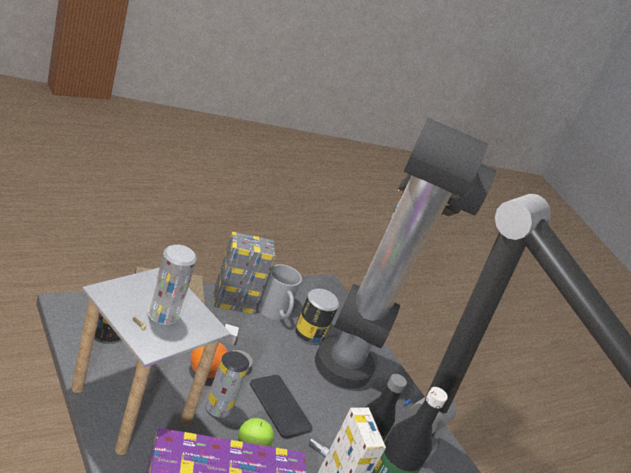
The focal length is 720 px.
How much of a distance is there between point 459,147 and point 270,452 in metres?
0.60

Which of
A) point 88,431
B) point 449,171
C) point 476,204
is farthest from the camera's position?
point 476,204

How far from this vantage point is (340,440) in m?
1.26

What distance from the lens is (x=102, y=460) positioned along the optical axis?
121.6 centimetres

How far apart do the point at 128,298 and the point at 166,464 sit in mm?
280

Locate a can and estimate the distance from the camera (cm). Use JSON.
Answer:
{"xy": [227, 384], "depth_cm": 132.1}

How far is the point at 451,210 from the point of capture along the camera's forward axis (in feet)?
5.11

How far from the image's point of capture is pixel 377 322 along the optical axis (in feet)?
4.84

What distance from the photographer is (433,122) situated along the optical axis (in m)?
1.20

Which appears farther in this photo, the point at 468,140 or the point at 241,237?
the point at 241,237

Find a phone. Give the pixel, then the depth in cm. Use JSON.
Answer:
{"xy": [281, 406], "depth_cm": 143.9}

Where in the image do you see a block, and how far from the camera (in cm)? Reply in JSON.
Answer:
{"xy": [233, 337], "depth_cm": 153.8}

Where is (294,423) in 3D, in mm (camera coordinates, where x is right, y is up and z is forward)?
(-41, -370, 1413)

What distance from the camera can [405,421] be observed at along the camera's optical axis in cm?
121.5

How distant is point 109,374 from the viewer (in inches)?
54.14

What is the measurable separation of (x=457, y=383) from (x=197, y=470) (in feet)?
1.68

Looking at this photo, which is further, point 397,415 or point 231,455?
point 397,415

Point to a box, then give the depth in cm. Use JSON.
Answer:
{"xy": [244, 273], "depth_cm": 158.8}

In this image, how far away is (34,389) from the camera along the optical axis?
2.43 m

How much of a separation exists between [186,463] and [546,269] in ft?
2.19

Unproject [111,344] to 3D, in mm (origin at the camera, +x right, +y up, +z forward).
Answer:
(-410, -218, 1438)
